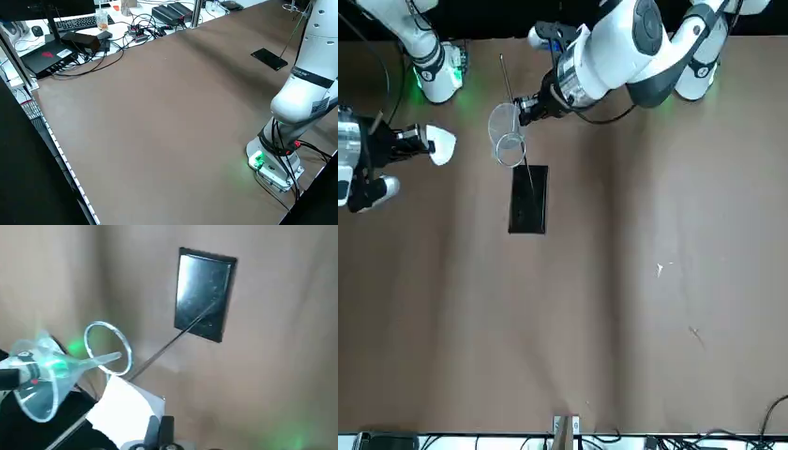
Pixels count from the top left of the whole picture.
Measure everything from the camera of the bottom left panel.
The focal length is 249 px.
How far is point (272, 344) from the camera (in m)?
0.559
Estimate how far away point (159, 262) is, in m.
0.607
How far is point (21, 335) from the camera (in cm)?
115.9
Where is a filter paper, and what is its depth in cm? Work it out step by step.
Pixel: (127, 411)
Opposite edges: (110, 439), (140, 389)
Size in the image = √((140 − 110)² + (439 − 389)²) = 58 px
Actual size ≈ 4.0 cm
Distance = focal length × actual size ÷ size in the image = 249 × 4.0 ÷ 58 = 17.2 cm
